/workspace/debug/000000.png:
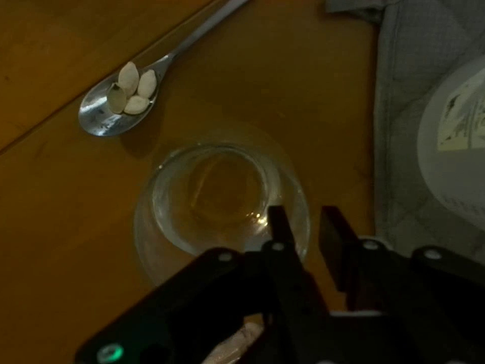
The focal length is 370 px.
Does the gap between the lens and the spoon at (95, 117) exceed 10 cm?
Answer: Yep
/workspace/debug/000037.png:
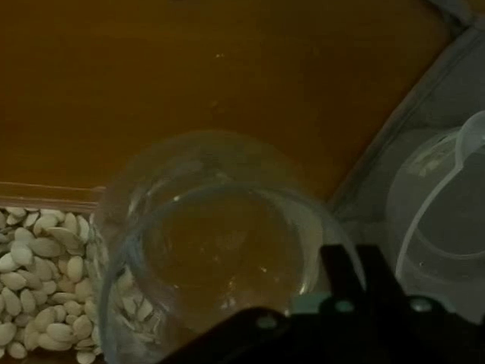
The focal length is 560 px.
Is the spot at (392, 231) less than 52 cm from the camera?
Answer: Yep
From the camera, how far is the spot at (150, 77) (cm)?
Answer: 37.0 cm
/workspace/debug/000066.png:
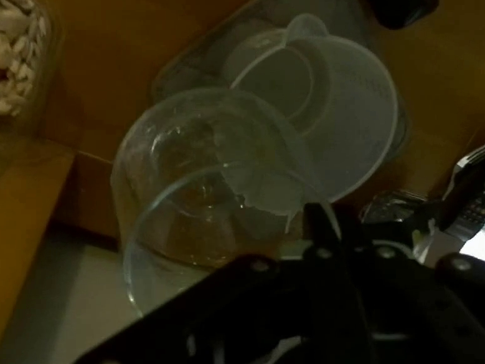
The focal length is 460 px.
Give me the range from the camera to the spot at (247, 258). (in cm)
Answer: 12.3 cm
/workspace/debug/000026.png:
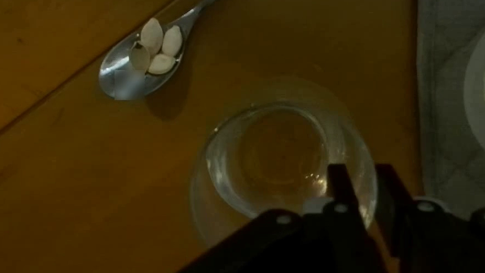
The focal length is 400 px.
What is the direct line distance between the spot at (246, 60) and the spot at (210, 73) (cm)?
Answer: 2.4 cm
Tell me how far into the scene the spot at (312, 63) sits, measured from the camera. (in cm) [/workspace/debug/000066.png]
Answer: 41.8 cm
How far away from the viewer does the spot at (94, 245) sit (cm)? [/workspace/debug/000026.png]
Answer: 27.0 cm
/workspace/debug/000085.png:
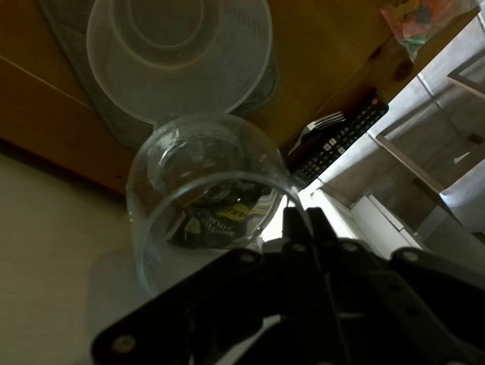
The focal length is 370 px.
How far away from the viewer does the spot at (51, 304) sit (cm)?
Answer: 34.4 cm
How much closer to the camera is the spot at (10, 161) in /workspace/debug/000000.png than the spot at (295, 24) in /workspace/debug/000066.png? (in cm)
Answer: 4.6 cm
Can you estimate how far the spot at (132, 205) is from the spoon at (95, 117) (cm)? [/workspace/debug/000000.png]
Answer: 6.3 cm
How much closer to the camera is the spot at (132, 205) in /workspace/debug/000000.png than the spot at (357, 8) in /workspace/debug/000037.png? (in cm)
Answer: 9.9 cm
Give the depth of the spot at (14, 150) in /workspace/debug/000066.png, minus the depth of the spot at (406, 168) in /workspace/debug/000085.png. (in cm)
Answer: -137.2 cm
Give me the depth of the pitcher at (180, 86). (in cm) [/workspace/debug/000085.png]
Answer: 37.4 cm
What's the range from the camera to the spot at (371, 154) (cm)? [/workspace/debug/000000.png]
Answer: 25.5 cm
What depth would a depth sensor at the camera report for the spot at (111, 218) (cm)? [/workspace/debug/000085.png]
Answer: 48.1 cm
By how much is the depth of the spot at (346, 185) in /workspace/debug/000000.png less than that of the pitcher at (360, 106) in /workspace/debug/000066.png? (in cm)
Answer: 11.8 cm
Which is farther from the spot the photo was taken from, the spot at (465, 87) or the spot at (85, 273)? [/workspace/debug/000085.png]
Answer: The spot at (465, 87)
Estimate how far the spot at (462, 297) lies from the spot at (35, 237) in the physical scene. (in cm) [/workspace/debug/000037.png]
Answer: 28.0 cm
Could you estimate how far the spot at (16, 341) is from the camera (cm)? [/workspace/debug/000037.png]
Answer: 37.4 cm
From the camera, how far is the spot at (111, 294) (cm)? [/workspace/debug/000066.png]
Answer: 46.1 cm
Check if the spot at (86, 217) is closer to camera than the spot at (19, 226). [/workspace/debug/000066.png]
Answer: Nope
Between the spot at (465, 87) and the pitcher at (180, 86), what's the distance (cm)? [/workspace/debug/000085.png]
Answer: 150.3 cm
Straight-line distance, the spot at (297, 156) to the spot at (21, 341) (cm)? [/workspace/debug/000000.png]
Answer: 23.4 cm
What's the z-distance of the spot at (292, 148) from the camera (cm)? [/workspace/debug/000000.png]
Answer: 25.1 cm
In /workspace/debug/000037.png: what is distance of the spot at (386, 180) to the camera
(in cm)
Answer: 36.1 cm
